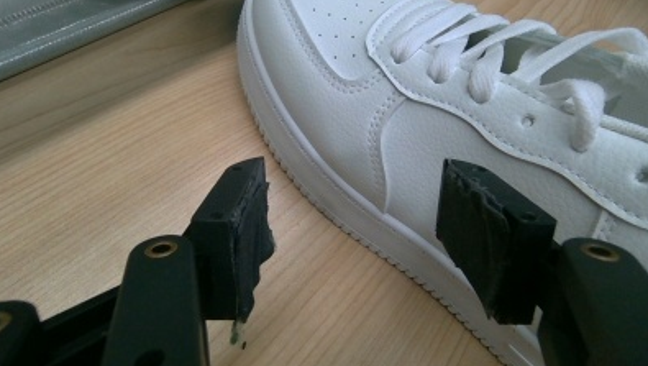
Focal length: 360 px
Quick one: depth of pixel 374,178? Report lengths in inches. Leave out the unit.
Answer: 5.6
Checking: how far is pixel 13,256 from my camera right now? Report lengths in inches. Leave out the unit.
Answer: 5.2
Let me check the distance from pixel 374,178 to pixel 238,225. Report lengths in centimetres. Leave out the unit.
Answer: 7.8
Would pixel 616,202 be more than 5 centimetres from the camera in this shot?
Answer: Yes
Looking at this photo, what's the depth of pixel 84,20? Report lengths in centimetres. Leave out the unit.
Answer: 17.4
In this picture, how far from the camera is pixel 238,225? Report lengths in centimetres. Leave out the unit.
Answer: 7.4
